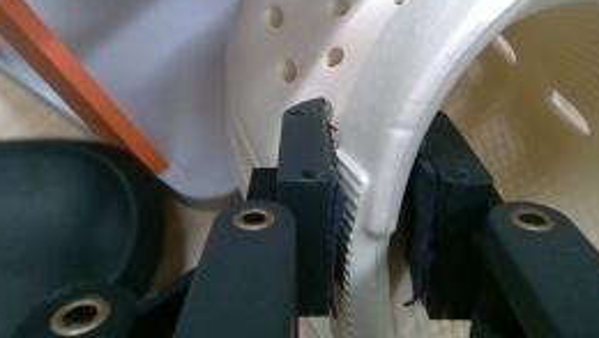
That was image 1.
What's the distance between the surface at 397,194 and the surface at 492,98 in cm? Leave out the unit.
10.8
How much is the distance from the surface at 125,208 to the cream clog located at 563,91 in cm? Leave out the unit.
15.2
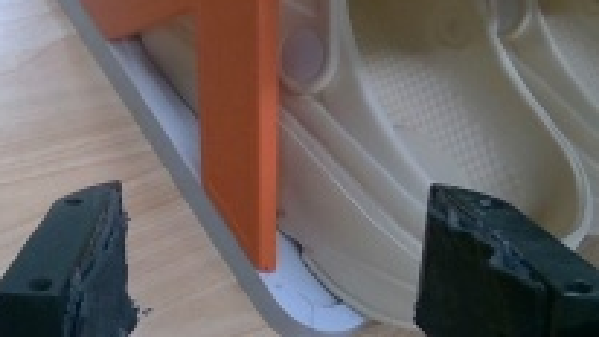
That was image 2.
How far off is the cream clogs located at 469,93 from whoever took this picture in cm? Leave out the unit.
23.8
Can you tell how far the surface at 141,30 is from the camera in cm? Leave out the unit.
22.0
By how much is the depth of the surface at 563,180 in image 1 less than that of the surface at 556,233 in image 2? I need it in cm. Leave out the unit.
3.0
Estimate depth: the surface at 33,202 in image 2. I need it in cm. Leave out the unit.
19.5
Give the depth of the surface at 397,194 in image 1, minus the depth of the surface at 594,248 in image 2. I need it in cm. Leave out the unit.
-23.1
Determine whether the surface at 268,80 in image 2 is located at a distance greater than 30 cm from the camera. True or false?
false
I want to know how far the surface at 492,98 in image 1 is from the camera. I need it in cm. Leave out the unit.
17.3
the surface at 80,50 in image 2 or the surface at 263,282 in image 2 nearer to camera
surface at 263,282 in image 2
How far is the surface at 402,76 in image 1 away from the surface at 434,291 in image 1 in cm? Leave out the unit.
3.6
